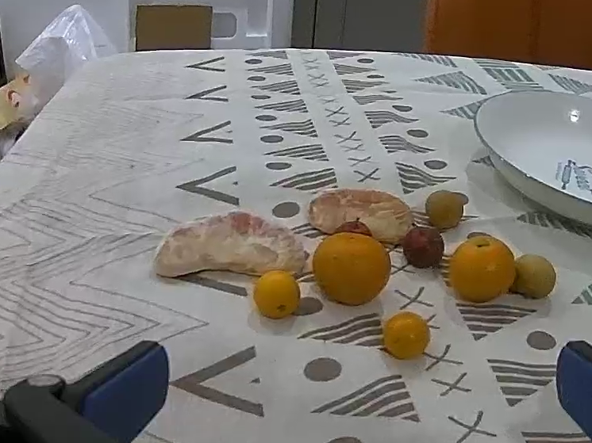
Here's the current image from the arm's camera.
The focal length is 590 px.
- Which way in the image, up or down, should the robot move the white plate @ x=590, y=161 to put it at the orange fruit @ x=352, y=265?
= down
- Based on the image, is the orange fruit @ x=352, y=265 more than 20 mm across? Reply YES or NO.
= YES
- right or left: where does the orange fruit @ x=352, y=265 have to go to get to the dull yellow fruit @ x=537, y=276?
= right
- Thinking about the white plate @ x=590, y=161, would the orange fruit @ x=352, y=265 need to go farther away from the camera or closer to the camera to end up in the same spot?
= farther
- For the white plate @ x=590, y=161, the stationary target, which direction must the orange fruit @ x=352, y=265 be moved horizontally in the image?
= right
